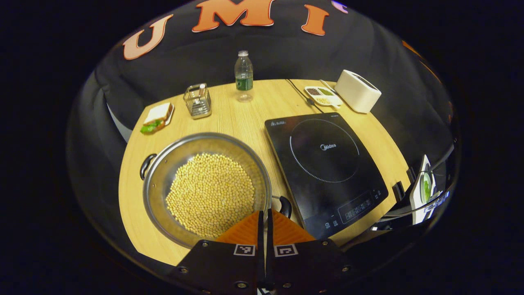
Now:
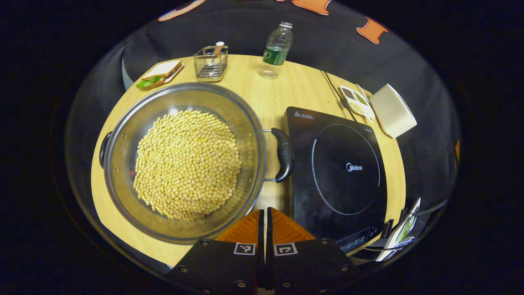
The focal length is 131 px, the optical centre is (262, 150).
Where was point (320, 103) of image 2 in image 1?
[291, 108]
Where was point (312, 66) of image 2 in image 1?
[277, 78]
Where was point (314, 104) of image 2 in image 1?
[286, 111]
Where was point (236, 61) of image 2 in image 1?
[216, 93]
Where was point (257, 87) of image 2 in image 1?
[240, 112]
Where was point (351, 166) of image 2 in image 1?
[325, 146]
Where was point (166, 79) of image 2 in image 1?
[166, 122]
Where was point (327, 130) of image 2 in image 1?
[299, 128]
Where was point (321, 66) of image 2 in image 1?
[285, 73]
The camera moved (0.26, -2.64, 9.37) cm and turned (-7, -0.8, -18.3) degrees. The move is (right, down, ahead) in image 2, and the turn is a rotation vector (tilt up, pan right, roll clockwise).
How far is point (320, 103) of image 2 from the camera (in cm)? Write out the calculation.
Same point in image 1: (291, 108)
Lens distortion: too large to triangulate
Depth: about 30.9 cm
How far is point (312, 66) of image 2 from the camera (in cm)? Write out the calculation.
Same point in image 1: (277, 78)
Lens distortion: too large to triangulate
Depth: about 41.8 cm
